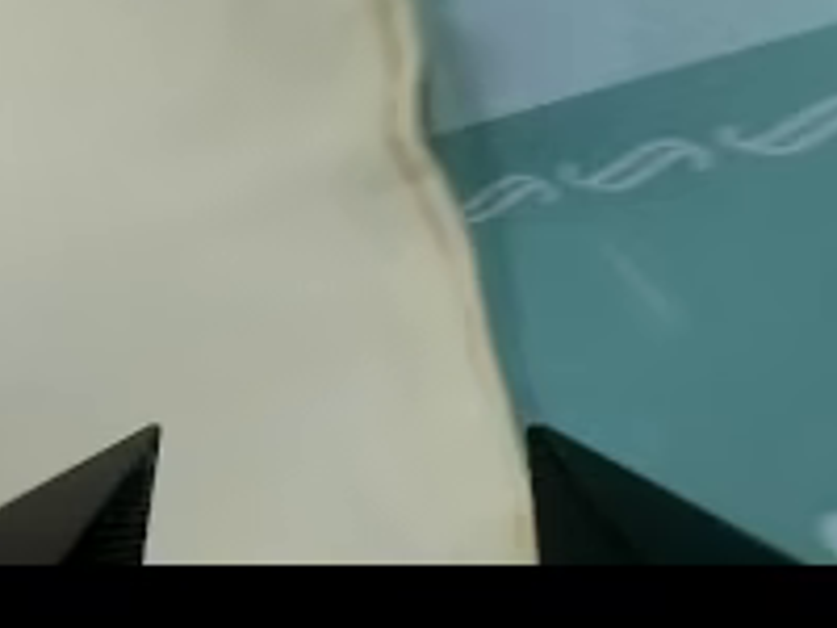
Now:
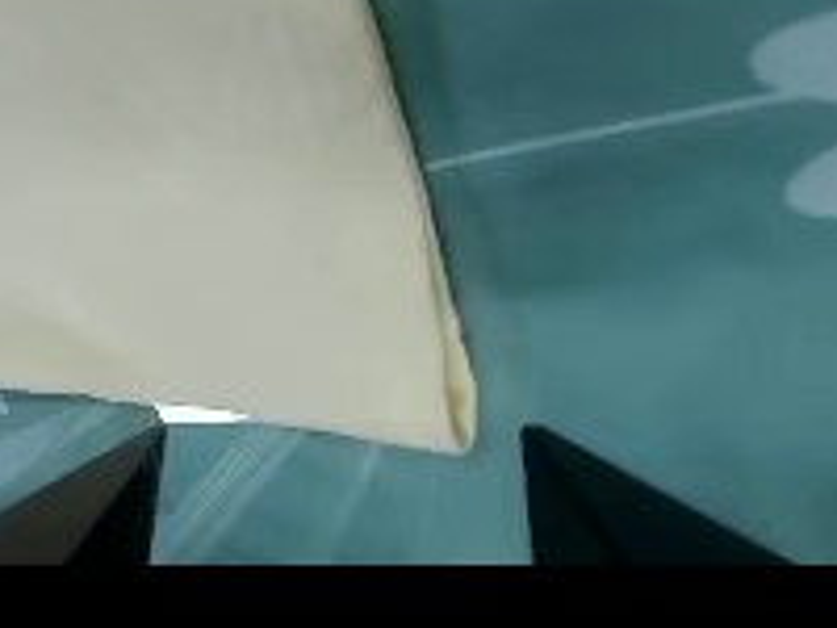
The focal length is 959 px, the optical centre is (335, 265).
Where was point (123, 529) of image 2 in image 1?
on the gripper
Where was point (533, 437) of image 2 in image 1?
on the gripper
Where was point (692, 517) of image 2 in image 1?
on the gripper
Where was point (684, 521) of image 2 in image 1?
on the gripper
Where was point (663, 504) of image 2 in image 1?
on the gripper
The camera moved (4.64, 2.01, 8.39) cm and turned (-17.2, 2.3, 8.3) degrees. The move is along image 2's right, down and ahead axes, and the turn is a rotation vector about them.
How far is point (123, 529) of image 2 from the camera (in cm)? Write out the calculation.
In image 1: it moves with the camera, so can't triangulate
Depth ≈ 16.7 cm
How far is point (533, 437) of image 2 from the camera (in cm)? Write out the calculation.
In image 1: it moves with the camera, so can't triangulate
Depth ≈ 18.9 cm
